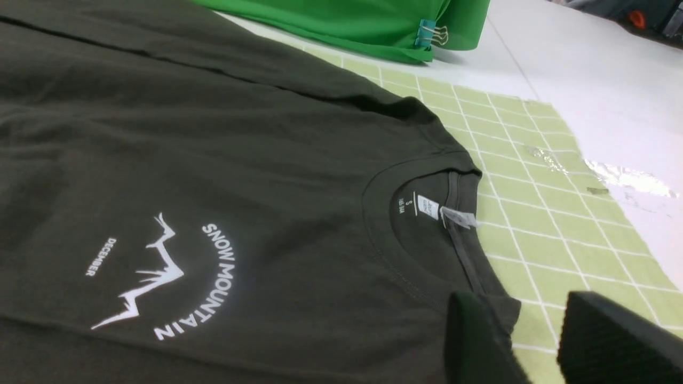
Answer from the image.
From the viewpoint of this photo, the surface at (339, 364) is 260 mm away.
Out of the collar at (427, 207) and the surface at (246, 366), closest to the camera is the surface at (246, 366).
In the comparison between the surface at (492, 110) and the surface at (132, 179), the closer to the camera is the surface at (132, 179).
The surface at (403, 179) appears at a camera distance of 422 mm.
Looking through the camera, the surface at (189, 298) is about 269 mm away.
